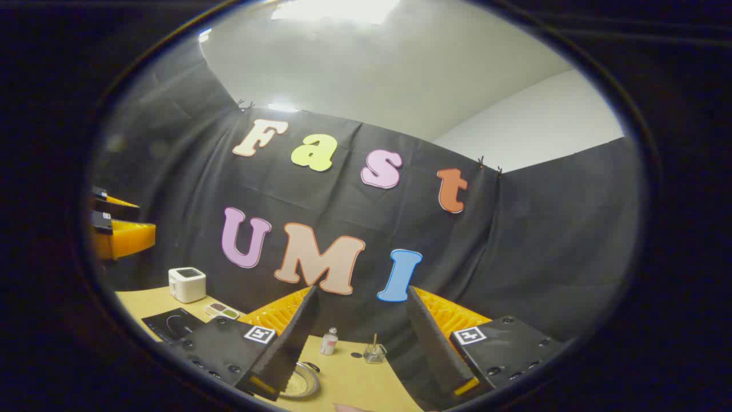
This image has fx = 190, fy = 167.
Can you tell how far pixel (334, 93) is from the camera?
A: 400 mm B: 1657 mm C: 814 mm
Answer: B: 1657 mm
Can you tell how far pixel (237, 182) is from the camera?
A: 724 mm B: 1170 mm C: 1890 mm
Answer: A: 724 mm
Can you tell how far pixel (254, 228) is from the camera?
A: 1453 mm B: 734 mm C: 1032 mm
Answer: B: 734 mm
